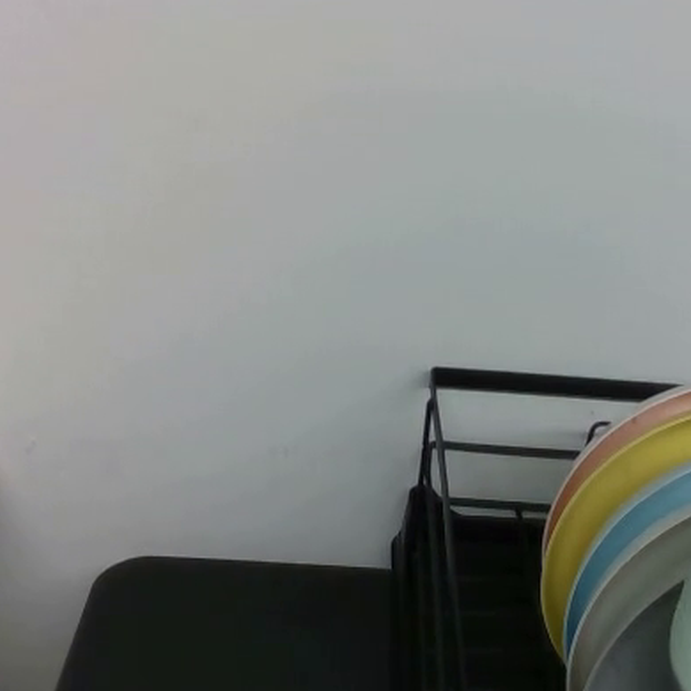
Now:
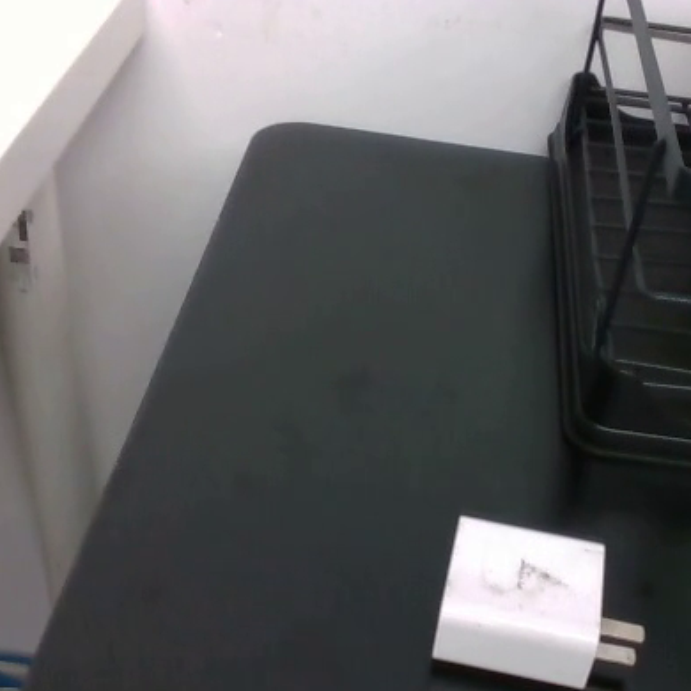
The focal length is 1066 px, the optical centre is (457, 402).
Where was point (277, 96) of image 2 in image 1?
[122, 522]
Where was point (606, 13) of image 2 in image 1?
[434, 437]
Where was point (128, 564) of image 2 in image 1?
out of view
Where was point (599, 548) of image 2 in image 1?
out of view
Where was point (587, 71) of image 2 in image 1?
[422, 485]
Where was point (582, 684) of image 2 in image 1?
out of view
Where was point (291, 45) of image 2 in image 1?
[134, 479]
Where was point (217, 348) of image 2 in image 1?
out of view
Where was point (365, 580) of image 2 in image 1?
out of view
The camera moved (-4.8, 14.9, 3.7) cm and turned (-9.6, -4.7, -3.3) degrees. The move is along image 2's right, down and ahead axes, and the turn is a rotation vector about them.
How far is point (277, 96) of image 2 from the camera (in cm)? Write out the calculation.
Same point in image 1: (122, 522)
Lens distortion: small
With the camera's turn undone = (122, 522) rotated by (9.6, 4.7, 3.3) degrees = (216, 326)
Shift in y = 326 - 96 = 230 px
Pixels from centre = 326 - 402 = -76 px
Depth = (focal length * move down - pixels from centre * move ahead) / shift = (1066 * 14.9 - (-76) * 3.7) / 230 = (15883.4 - (-281.2)) / 230 = 16164.6 / 230 = 70.3 cm
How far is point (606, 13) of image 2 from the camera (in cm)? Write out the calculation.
Same point in image 1: (434, 437)
Lens distortion: small
With the camera's turn undone = (434, 437) rotated by (9.6, 4.7, 3.3) degrees = (525, 259)
Shift in y = 259 - 13 = 246 px
Pixels from centre = 259 - 402 = -143 px
Depth = (focal length * move down - pixels from centre * move ahead) / shift = (1066 * 14.9 - (-143) * 3.7) / 246 = (15883.4 - (-529.1)) / 246 = 16412.5 / 246 = 66.7 cm
